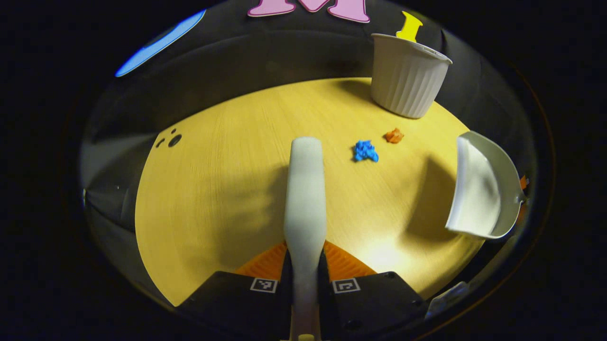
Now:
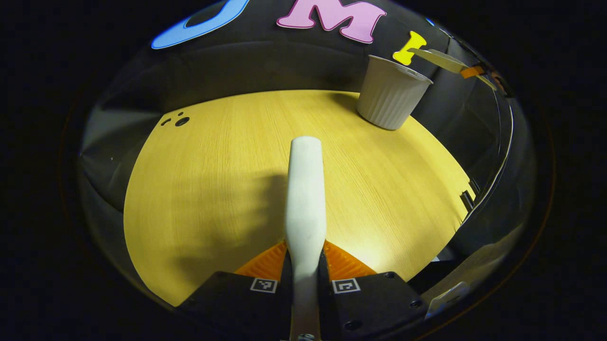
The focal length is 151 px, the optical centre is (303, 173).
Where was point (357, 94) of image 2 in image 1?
[369, 80]
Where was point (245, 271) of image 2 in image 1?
on the gripper
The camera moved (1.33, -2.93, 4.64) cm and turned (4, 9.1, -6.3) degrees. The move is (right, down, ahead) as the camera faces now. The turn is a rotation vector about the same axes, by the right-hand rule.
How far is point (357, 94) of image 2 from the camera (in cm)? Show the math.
Match in image 1: (369, 80)
Lens distortion: too large to triangulate
Depth ~ 50.8 cm
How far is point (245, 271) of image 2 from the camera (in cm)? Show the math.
Match in image 1: it moves with the camera, so can't triangulate
Depth ~ 8.2 cm
